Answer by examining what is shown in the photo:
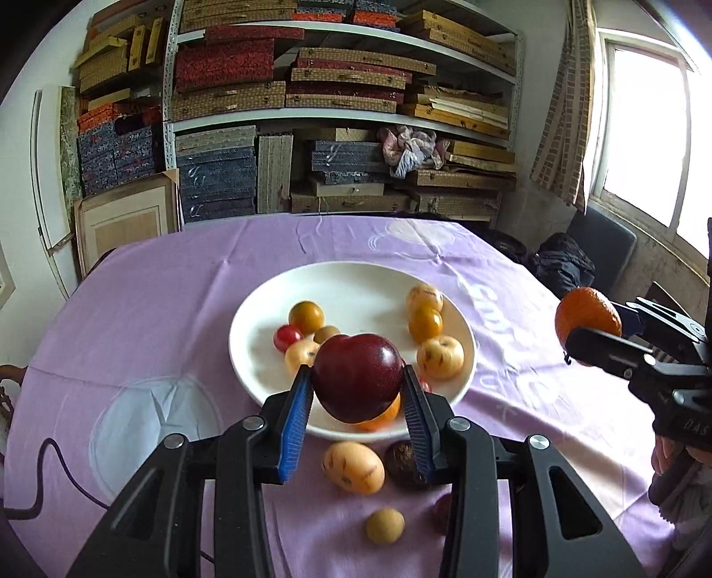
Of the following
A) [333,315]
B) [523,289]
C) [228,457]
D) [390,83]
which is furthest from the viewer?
[390,83]

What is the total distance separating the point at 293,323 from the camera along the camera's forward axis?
0.937 ft

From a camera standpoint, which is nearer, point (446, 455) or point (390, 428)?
point (446, 455)

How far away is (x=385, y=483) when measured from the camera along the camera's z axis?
0.609 ft

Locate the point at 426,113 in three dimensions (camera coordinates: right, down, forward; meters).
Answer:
(0.342, -0.938, 1.094)

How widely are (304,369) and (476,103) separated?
66.32 inches

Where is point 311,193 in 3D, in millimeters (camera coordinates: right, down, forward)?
(-233, -553, 1302)

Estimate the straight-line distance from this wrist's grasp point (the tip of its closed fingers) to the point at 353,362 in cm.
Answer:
2.7

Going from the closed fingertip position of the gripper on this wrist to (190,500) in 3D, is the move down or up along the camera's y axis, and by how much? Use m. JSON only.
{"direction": "down", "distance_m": 0.019}

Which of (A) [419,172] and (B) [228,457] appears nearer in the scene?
(B) [228,457]

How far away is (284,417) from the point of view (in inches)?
3.28

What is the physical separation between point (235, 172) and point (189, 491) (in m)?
1.364

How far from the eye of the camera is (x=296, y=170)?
1304mm

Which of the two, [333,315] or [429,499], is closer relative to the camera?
[429,499]

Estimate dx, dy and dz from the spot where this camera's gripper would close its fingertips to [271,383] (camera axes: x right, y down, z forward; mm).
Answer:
(-81, 42, 112)

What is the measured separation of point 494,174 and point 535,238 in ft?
1.519

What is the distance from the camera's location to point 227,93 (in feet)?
2.729

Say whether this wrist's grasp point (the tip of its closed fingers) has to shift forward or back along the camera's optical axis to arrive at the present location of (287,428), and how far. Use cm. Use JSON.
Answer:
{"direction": "back", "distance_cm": 5.2}

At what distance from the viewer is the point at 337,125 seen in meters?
1.208

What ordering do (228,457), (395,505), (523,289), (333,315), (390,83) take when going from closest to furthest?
(228,457), (395,505), (333,315), (523,289), (390,83)

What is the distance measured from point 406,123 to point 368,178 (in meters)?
0.362

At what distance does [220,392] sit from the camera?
0.239m

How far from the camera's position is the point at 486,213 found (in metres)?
1.515

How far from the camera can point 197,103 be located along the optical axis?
2.663ft

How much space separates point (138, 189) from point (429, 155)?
4.758ft

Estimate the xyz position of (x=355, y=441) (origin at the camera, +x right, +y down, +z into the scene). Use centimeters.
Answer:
(-0.1, 10.1, 18.0)

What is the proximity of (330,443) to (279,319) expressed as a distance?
16.0cm
